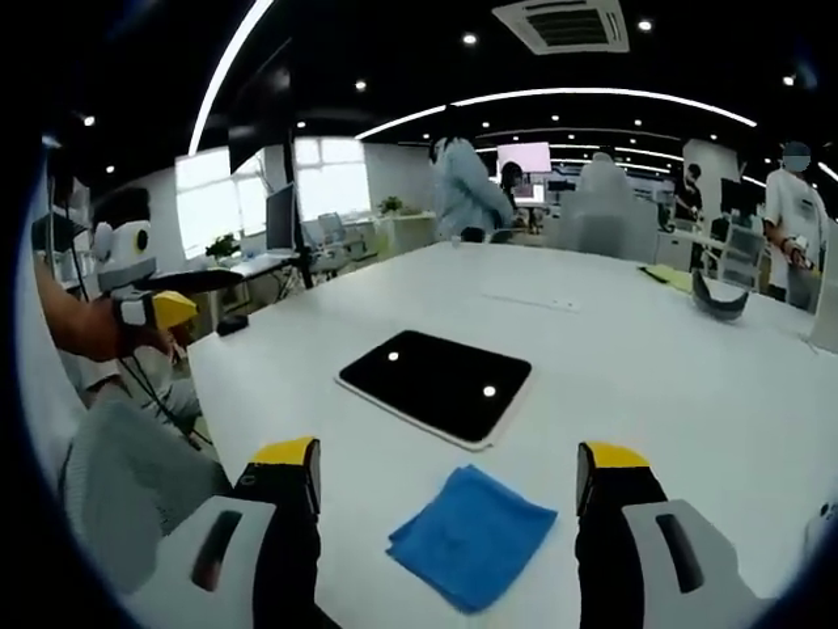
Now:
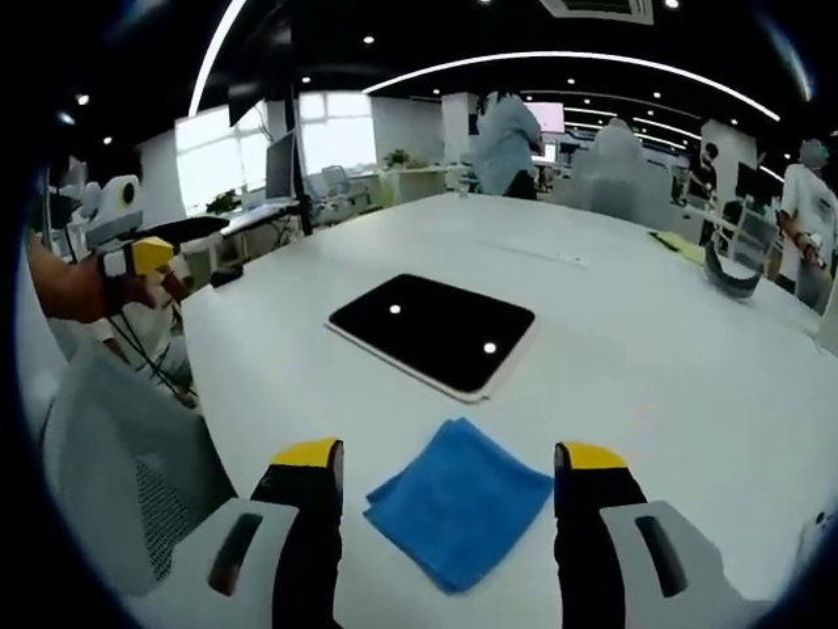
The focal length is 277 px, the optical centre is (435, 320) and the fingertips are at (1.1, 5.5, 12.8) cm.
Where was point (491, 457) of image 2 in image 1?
[500, 498]
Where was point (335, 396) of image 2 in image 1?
[350, 448]
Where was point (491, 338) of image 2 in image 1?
[491, 384]
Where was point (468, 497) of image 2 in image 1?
[479, 532]
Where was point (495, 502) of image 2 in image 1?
[504, 535]
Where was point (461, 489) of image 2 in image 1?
[472, 526]
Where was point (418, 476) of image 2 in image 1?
[433, 518]
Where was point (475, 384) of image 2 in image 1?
[481, 434]
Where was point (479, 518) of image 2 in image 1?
[491, 549]
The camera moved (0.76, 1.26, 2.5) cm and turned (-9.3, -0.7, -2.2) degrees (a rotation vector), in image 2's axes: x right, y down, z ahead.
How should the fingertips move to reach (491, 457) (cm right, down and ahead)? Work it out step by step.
In image 1: (500, 498)
Lens distortion: too large to triangulate
Depth by eye ≈ 17.5 cm
Right of the camera ≈ 4.0 cm
Down from the camera ≈ 9.7 cm
From the fingertips = (right, down, depth) - fingertips = (4.0, 9.7, 17.5) - (1.1, 5.5, 12.8) = (2.9, 4.2, 4.7) cm
Between the fingers? no
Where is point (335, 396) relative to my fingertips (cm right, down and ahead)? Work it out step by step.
In image 1: (350, 448)
Lens distortion: too large to triangulate
Depth by eye ≈ 24.5 cm
Right of the camera ≈ -9.5 cm
Down from the camera ≈ 7.3 cm
From the fingertips = (right, down, depth) - fingertips = (-9.5, 7.3, 24.5) - (1.1, 5.5, 12.8) = (-10.6, 1.8, 11.7) cm
Between the fingers? no
